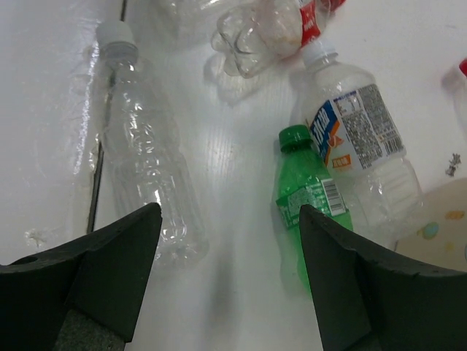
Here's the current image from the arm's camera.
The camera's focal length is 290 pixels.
Toward the bottle at pixel column 147, row 162, the white cap at pixel column 322, row 47 must move in the image in this vertical direction: down.
Moving the bottle at pixel column 147, row 162 over to the white cap at pixel column 322, row 47 requires a horizontal shift in the frame to the right.
